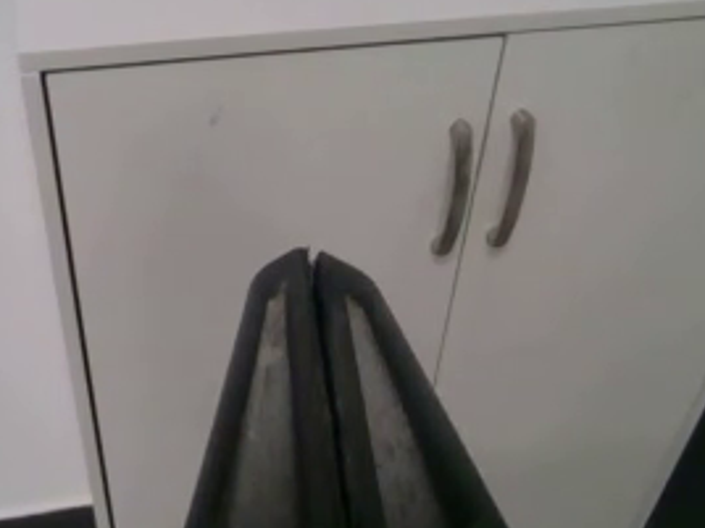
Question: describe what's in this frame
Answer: A closed dark gripper points toward a white cabinet with two shut doors, each with a curved metal handle.

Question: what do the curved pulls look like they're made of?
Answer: Brushed metal

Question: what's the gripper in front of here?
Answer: A white two-door cabinet

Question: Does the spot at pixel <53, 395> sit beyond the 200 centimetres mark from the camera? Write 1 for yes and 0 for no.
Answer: 0

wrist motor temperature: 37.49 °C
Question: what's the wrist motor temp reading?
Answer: The wrist motor temperature is 37.49 °C.

